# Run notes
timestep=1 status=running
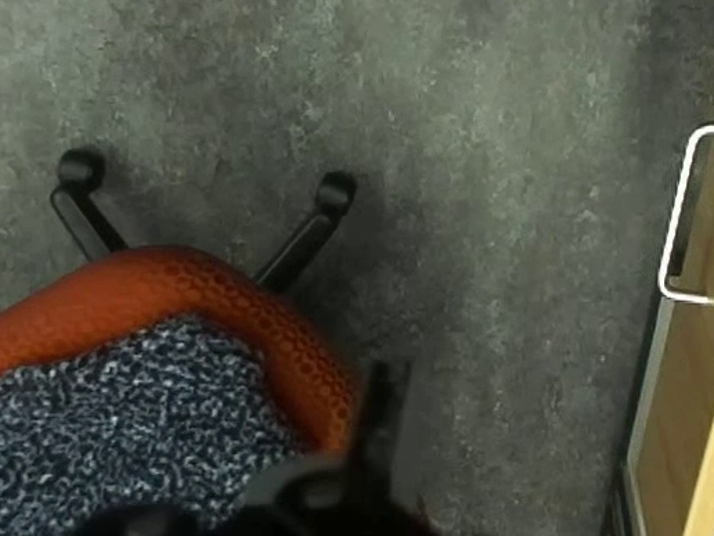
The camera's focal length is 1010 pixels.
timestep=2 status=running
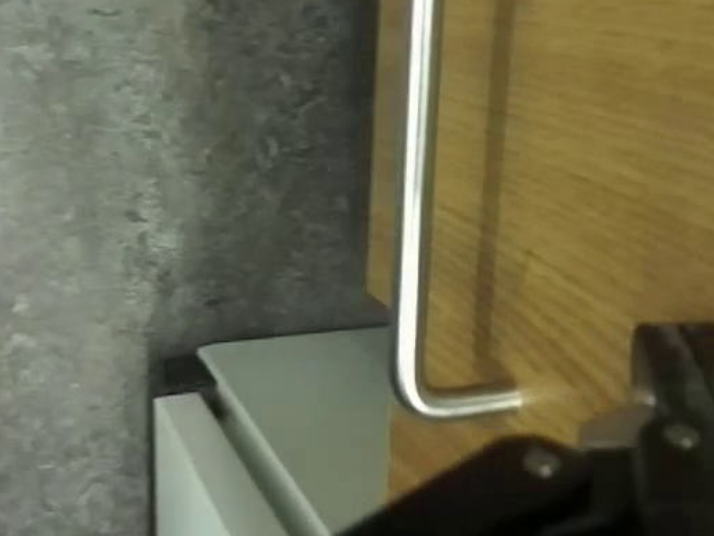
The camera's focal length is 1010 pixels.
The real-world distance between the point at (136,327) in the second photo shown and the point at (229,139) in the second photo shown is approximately 0.21m.
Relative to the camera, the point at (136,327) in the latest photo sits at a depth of 1.04m.
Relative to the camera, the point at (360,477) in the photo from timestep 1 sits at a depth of 0.12m.
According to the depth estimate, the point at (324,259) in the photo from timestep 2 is 1.08m from the camera.
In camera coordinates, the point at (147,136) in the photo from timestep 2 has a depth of 0.98m.
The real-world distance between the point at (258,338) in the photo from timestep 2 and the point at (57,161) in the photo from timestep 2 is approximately 0.27m.
